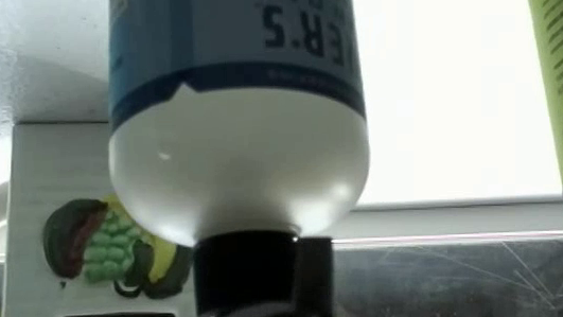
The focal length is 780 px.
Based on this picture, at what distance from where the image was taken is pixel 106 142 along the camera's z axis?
0.417 meters

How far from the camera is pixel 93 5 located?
318 millimetres

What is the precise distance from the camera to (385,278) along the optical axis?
25.19 inches

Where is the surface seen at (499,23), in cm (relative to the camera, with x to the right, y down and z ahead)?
(10.0, -6.1, 35.4)

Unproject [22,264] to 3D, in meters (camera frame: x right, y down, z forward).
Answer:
(-0.127, 0.053, 0.387)

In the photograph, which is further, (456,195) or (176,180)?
(456,195)

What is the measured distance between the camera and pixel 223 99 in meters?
0.178

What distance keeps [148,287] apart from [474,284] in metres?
0.350

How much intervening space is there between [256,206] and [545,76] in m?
0.123

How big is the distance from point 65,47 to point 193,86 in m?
0.185

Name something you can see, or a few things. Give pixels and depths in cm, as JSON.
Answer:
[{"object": "white box", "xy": [90, 234], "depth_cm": 39.5}]

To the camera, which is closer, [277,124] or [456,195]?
[277,124]

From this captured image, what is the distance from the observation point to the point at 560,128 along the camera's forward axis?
24.2 cm

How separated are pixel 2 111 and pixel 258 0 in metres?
0.254

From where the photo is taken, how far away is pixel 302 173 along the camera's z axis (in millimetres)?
183

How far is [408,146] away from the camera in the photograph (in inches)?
19.64

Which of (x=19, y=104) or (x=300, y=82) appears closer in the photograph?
(x=300, y=82)

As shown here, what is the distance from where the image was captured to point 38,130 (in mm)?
415
